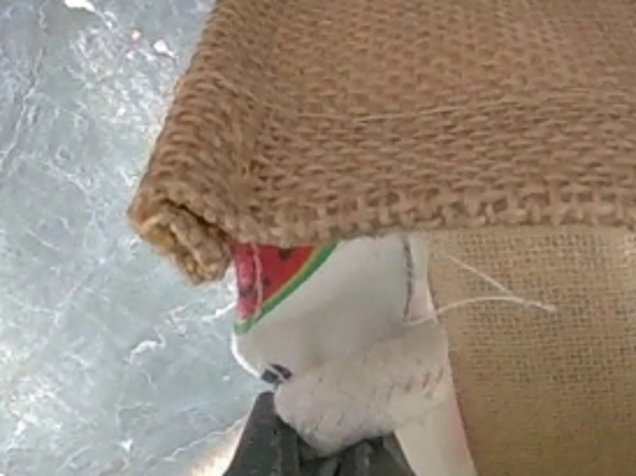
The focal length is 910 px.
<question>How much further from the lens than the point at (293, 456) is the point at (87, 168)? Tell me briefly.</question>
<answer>15.3 centimetres farther.</answer>
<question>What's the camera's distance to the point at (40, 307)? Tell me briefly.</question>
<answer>It's 28.8 centimetres away.</answer>
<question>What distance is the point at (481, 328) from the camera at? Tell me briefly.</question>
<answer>Depth: 26.0 centimetres.</answer>
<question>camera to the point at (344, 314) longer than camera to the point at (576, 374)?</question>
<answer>no</answer>
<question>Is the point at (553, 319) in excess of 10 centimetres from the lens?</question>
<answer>yes</answer>
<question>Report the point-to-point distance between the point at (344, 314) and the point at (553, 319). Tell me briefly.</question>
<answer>I get 15.0 centimetres.</answer>
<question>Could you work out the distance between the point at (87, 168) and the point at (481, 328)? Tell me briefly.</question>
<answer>Estimated: 12.2 centimetres.</answer>
